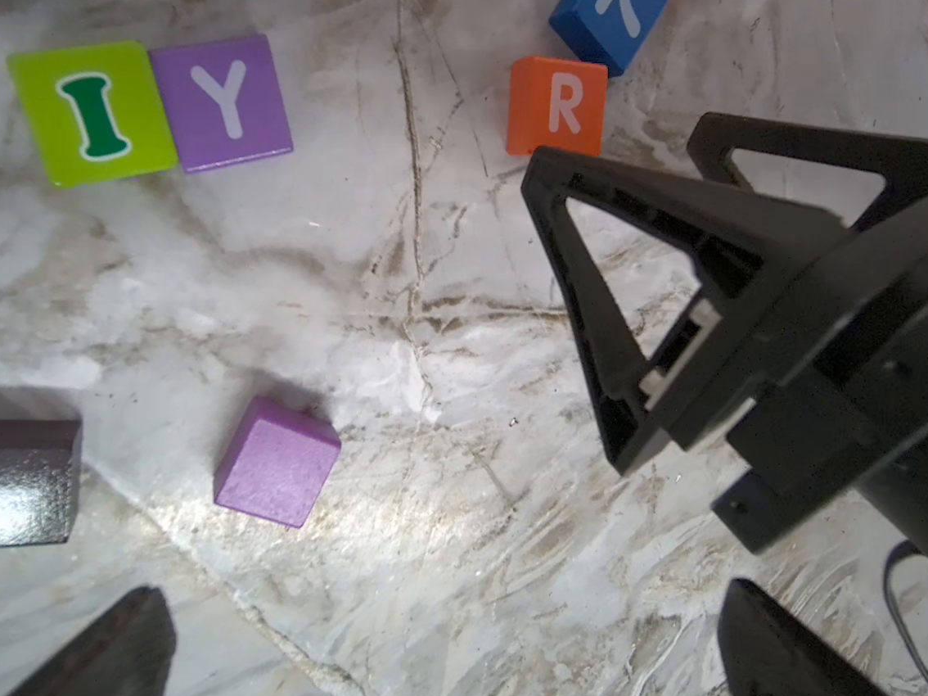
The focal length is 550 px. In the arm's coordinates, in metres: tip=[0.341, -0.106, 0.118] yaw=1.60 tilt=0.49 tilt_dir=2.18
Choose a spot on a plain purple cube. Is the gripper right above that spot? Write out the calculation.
Plain purple cube: at (282, 452)
Where the gripper would land: (319, 395)
Gap right in the picture ≈ -0.015 m
Gap up in the picture ≈ -0.010 m
Picture right, in the arm's axes = (cos(yaw), sin(yaw)) = (cos(1.60), sin(1.60)) = (-0.029, 1.000)
Picture up, in the arm's axes = (-sin(yaw), cos(yaw)) = (-1.000, -0.029)
Move = gap right * picture right + gap up * picture up = -0.015 * (-0.029, 1.000) + (-0.010) * (-1.000, -0.029) = (0.010, -0.015) m
Goal = tip + move = (0.341, -0.106) + (0.010, -0.015) = (0.351, -0.121) m
Distance to move = sqrt(0.010^2 + (-0.015)^2) = 0.018 m
Lined up (within 0.02 m)? 0.018 < 0.02, so yes
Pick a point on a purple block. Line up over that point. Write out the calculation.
Purple block: at (217, 80)
Where the gripper would land: (319, 395)
Gap right in the picture ≈ -0.026 m
Gap up in the picture ≈ 0.092 m
Picture right, in the arm's axes = (cos(yaw), sin(yaw)) = (cos(1.60), sin(1.60)) = (-0.029, 1.000)
Picture up, in the arm's axes = (-sin(yaw), cos(yaw)) = (-1.000, -0.029)
Move = gap right * picture right + gap up * picture up = -0.026 * (-0.029, 1.000) + 0.092 * (-1.000, -0.029) = (-0.091, -0.029) m
Goal = tip + move = (0.341, -0.106) + (-0.091, -0.029) = (0.250, -0.135) m
Distance to move = sqrt((-0.091)^2 + (-0.029)^2) = 0.096 m
Lined up to begin with (within 0.02 m)? 0.096 >= 0.02, so no
